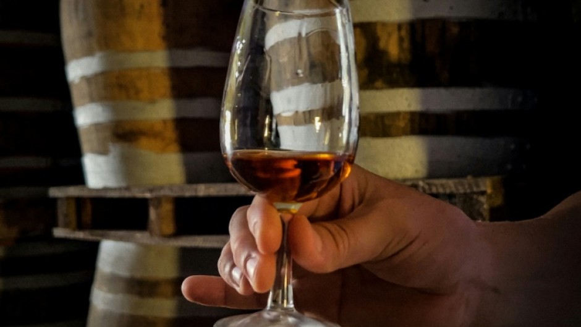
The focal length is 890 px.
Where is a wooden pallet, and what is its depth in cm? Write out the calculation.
Location: (212, 211)
Edges: (58, 217), (500, 192)
Size in the image = sqrt((500 - 58)**2 + (217 - 192)**2) = 443 px
Real size ~ 115.0 cm
Distance = focal length * real size / size in the image = 890 * 115.0 / 443 = 231.0 cm
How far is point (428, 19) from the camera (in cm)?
195.9
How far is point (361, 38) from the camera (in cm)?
198.9
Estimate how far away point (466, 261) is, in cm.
175.8
